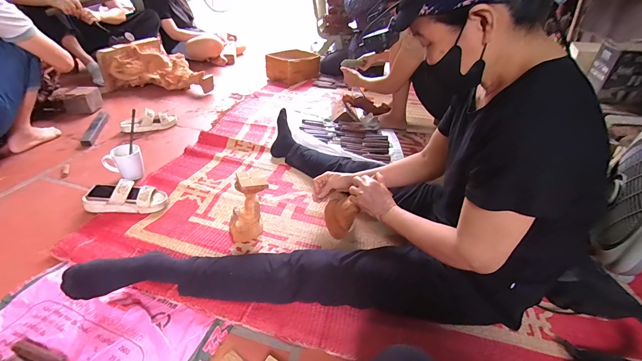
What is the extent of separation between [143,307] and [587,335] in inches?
37.66

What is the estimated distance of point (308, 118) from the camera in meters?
1.521

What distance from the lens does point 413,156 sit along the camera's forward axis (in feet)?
2.743

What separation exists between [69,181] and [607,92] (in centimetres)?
236.7

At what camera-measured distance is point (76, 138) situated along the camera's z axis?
124.6 centimetres

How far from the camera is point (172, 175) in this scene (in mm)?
1072

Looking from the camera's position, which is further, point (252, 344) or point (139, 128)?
point (139, 128)

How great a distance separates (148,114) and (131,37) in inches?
28.99

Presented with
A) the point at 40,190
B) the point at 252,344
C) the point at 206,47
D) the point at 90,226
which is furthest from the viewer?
the point at 206,47

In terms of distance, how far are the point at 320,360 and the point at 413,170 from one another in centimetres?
52.0

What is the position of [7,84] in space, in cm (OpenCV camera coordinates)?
(-104.8, -32.2, 101.5)

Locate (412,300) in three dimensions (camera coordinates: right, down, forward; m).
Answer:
(0.197, 0.259, 0.656)

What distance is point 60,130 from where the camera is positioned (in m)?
1.264

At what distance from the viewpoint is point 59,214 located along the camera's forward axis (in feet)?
2.829

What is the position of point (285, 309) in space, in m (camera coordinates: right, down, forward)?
(-0.078, 0.283, 0.669)

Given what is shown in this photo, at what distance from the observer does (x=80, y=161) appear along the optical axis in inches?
43.66

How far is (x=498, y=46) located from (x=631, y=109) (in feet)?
5.088

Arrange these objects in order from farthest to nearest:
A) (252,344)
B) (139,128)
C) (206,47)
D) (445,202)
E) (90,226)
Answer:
(206,47) > (139,128) > (90,226) > (445,202) > (252,344)

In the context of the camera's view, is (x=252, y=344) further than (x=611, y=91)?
No

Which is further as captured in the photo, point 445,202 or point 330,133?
point 330,133

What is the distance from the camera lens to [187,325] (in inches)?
24.26

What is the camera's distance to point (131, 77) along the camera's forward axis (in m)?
1.677

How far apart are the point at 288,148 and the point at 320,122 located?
364mm
